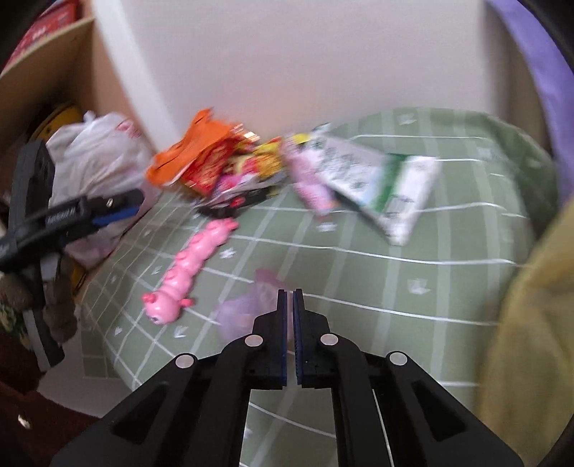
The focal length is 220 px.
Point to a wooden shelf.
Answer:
(54, 71)

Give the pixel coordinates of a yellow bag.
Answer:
[531, 323]

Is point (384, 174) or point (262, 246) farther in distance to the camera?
point (262, 246)

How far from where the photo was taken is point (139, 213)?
0.348m

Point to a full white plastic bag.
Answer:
(97, 154)

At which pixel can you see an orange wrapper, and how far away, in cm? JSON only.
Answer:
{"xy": [194, 150], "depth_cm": 23.6}

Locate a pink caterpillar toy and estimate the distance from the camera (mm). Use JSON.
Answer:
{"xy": [194, 266], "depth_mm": 207}

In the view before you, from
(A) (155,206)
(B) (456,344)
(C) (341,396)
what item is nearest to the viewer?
(C) (341,396)

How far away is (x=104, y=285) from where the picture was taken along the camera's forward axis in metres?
0.245

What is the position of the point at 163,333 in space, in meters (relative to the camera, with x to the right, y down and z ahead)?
(-0.115, 0.086, 0.170)

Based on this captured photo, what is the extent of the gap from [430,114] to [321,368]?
265 millimetres

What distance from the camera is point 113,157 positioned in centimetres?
27.5

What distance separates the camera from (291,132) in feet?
1.065

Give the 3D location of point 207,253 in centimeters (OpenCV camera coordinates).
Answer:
(-8.3, 1.3, 21.8)

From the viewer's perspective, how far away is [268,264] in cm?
19.4

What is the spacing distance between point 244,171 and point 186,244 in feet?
0.404

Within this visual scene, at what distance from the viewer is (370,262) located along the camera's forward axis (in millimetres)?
167

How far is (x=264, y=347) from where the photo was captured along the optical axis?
0.074 m

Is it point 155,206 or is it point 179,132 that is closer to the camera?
point 155,206

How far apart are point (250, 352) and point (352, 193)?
0.164 meters

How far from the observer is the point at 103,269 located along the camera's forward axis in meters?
0.270

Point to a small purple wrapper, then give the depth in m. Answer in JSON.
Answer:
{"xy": [244, 309], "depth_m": 0.169}

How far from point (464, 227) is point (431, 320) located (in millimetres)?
82
